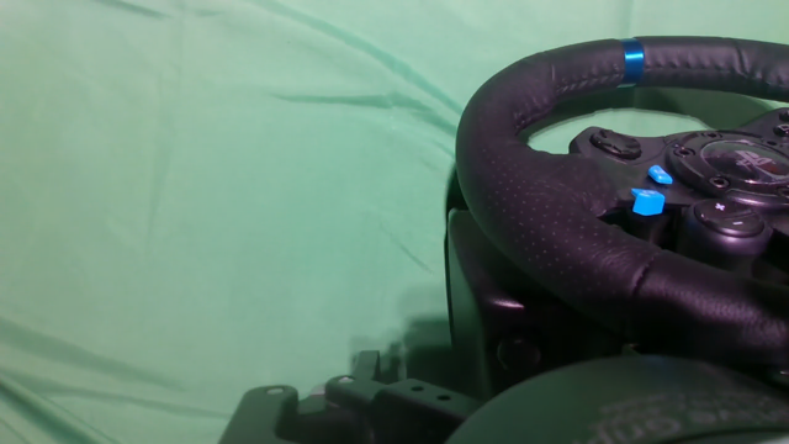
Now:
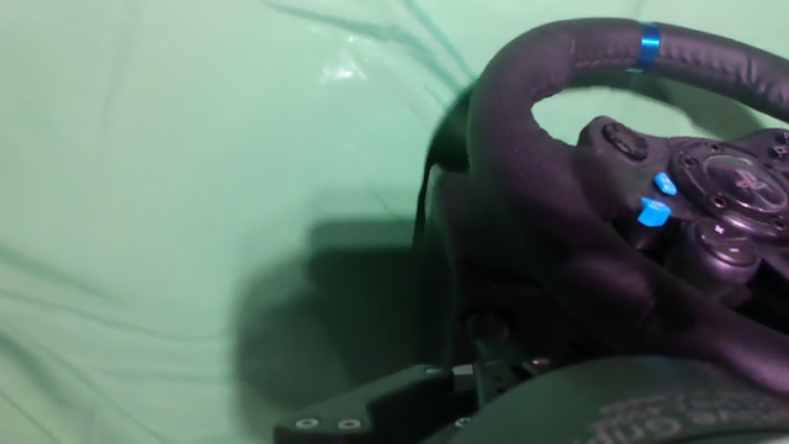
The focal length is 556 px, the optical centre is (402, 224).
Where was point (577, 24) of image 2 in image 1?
[555, 52]
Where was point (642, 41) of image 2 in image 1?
[626, 56]
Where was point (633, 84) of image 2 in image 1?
[636, 102]
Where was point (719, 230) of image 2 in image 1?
[720, 207]
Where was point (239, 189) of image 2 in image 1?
[276, 265]
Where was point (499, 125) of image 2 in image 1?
[480, 146]
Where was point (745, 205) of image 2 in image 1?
[748, 181]
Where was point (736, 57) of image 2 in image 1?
[725, 52]
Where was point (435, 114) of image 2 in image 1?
[447, 164]
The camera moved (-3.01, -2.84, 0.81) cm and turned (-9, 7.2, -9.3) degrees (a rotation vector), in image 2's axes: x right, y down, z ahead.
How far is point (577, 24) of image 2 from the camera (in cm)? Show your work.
Match in image 1: (555, 52)
Lens distortion: small
Corrected for the turn = (555, 52) rotated by (9, -7.2, 9.3) degrees = (522, -19)
Shift in x = 522 − 577 = -55 px
Pixels from centre = 522 − 402 = 120 px
Depth = (focal length × move right − pixels from centre × move ahead) / shift = (556 × (-3.01) − 120 × 0.81) / (-55) = (-1673.56 − 97.2) / (-55) = -1770.76 / (-55) = 32.2 cm
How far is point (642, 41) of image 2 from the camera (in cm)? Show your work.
Match in image 1: (626, 56)
Lens distortion: small
Corrected for the turn = (626, 56) rotated by (9, -7.2, 9.3) degrees = (590, 0)
Shift in x = 590 − 642 = -52 px
Pixels from centre = 590 − 402 = 188 px
Depth = (focal length × move right − pixels from centre × move ahead) / shift = (556 × (-3.01) − 188 × 0.81) / (-52) = (-1673.56 − 152.28) / (-52) = -1825.84 / (-52) = 35.1 cm
